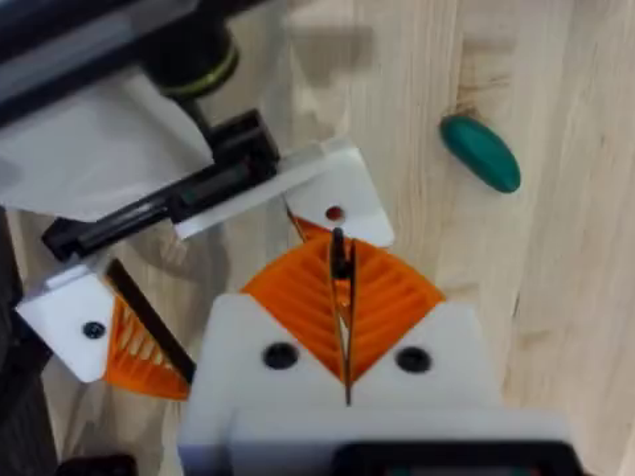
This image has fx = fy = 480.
Q1. Which of these two is further from the camera: the spot at pixel (556, 392), the vegetable at (479, 151)?
A1. the spot at pixel (556, 392)

Q2. i need the depth for the spot at pixel (322, 360)
Roughly is fine.
A2. 15 cm

Q3. How far from the camera would you say the spot at pixel (49, 216) is? Roughly is fine.
A3. 39 cm

Q4. Depth of the spot at pixel (492, 169) from the viewer? Roughly is fine.
A4. 40 cm

Q5. Need depth of the spot at pixel (486, 68) from the camera. Roughly is fine.
A5. 40 cm

